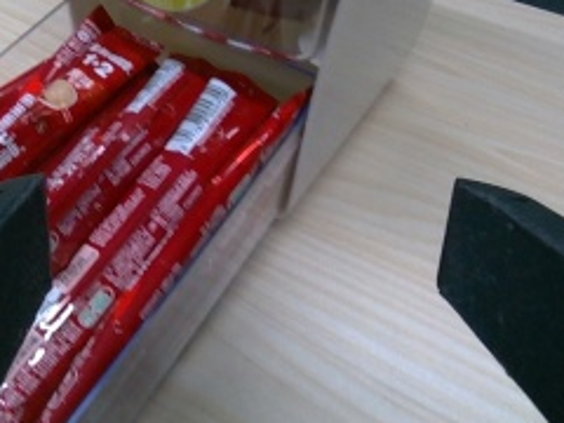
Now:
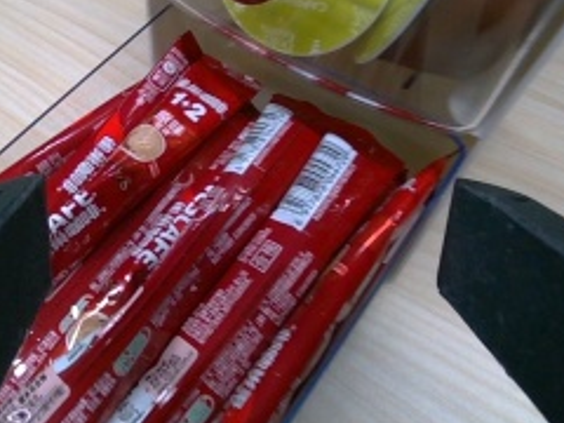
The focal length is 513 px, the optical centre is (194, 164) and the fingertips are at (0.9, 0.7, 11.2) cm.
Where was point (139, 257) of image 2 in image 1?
[53, 185]
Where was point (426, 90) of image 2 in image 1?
[282, 34]
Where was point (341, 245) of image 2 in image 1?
[221, 165]
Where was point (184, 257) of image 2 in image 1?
[85, 176]
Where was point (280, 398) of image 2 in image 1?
[163, 279]
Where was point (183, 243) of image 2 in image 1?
[88, 169]
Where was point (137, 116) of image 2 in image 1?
[54, 75]
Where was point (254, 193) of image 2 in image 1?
[149, 128]
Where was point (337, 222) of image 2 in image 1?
[217, 147]
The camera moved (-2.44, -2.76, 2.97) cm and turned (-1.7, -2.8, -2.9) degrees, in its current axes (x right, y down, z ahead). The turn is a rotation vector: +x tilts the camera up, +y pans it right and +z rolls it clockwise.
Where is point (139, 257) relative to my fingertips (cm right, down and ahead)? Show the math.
Match in image 1: (53, 185)
Lens distortion: small
Without the rotation = (53, 185) rotated by (1.7, 2.8, 2.9) degrees = (79, 163)
Disparity in y = 163 - 257 = -94 px
Pixels from centre = 163 - 164 = -1 px
Depth = (focal length * move down - pixels from centre * move ahead) / disparity = (513 * (-2.76) - (-1) * 2.97) / (-94) = (-1415.88 - (-2.97)) / (-94) = -1412.91 / (-94) = 15.0 cm
Right of the camera = (x - centre x) * depth / focal length = (139 - 194) * 15.0 / 513 = -1.6 cm
Down from the camera = (y - centre y) * depth / focal length = (257 - 164) * 15.0 / 513 = 2.7 cm
Offset = (right, down, depth) - fingertips = (-1.6, 2.7, 15.0) - (0.9, 0.7, 11.2) = (-2.5, 2.0, 3.8) cm
Between the fingers? no
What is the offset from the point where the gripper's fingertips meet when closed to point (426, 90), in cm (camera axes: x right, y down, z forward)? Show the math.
Match in image 1: (282, 34)
Lens distortion: small
Without the rotation = (282, 34) rotated by (1.7, 2.8, 2.9) degrees = (316, 22)
Disparity in x = 316 - 426 = -110 px
Pixels from centre = 316 - 194 = 122 px
Depth = (focal length * move right - pixels from centre * move ahead) / disparity = (513 * (-2.44) - 122 * 2.97) / (-110) = (-1251.72 - 362.34) / (-110) = -1614.06 / (-110) = 14.7 cm
Right of the camera = (x - centre x) * depth / focal length = (426 - 194) * 14.7 / 513 = 6.6 cm
Down from the camera = (y - centre y) * depth / focal length = (90 - 164) * 14.7 / 513 = -2.1 cm
Offset = (right, down, depth) - fingertips = (6.6, -2.1, 14.7) - (0.9, 0.7, 11.2) = (5.7, -2.8, 3.5) cm
Between the fingers? no
